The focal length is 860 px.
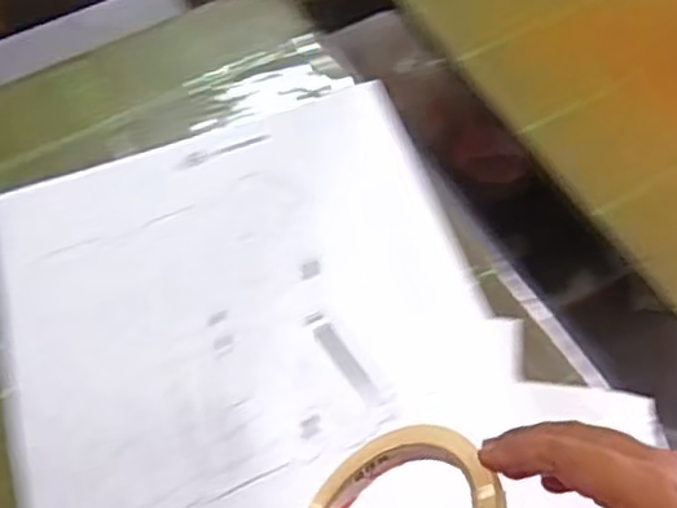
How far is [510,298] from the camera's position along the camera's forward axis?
0.617 metres

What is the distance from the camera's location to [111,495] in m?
0.567

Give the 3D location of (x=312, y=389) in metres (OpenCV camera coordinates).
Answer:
(-0.015, 0.091, 0.590)

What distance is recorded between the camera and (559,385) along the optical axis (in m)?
0.567

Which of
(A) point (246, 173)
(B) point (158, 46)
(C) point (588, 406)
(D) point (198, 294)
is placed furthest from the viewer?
(B) point (158, 46)

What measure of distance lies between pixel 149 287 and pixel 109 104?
0.233 metres

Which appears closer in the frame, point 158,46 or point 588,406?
point 588,406

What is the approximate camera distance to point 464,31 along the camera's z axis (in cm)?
75.8

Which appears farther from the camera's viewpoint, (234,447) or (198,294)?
(198,294)

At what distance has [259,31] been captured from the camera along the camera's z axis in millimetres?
811

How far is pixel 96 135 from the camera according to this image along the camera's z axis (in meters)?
0.750

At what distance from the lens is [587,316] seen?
1.544 meters

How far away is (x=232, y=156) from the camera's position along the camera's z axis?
2.366 feet

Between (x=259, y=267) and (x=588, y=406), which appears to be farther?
(x=259, y=267)

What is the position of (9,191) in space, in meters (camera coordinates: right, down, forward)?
(-0.251, -0.050, 0.721)

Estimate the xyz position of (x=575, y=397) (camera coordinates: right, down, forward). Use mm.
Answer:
(159, 96, 562)

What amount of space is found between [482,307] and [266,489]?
0.625 ft

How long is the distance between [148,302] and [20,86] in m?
0.299

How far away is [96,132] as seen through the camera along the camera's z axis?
29.58 inches

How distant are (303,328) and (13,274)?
0.720 ft

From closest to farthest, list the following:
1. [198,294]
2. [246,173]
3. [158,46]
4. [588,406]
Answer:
[588,406]
[198,294]
[246,173]
[158,46]

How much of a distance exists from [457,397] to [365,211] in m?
0.167

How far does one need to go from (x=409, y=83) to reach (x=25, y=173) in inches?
27.70
